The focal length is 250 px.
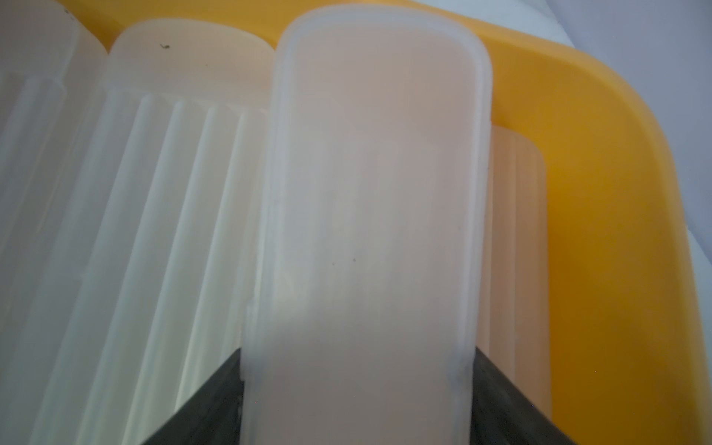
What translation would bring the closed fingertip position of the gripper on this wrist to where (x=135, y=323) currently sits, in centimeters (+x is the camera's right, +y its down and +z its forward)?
(-9.7, -0.7, 1.5)

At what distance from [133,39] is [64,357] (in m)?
0.140

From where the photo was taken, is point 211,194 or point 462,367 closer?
point 462,367

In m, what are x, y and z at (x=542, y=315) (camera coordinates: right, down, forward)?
(0.105, 0.050, 0.137)

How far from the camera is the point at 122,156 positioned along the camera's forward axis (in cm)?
12.0

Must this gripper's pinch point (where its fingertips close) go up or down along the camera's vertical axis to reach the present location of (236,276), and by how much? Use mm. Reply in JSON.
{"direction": "up", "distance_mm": 25}

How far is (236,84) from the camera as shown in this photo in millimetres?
131

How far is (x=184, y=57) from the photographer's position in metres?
0.128

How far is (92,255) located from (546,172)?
0.799ft

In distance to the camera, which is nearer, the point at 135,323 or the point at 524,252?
the point at 135,323

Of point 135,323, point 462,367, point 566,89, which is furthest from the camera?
point 566,89

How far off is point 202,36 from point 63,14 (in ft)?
0.176

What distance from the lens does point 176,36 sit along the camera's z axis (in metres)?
0.127

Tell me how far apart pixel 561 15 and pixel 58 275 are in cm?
39.6

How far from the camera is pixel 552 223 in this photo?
0.489 ft

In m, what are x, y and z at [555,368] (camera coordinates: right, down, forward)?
(0.108, 0.074, 0.132)

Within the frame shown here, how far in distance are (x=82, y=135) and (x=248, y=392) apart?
133 mm

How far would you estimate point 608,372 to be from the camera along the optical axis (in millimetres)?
114

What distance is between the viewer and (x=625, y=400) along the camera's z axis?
0.107 m

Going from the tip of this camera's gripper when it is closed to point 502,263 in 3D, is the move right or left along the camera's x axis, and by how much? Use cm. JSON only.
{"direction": "right", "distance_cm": 8.4}

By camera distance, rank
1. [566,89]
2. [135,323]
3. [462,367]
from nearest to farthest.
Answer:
1. [462,367]
2. [135,323]
3. [566,89]

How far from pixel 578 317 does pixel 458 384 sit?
0.087 m

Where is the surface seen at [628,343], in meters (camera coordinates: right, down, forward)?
(0.123, 0.053, 0.111)

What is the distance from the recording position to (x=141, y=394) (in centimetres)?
10.8

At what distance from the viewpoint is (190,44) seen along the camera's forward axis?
0.127 metres

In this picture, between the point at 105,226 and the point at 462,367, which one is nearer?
the point at 462,367

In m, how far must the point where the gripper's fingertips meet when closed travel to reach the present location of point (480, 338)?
0.076
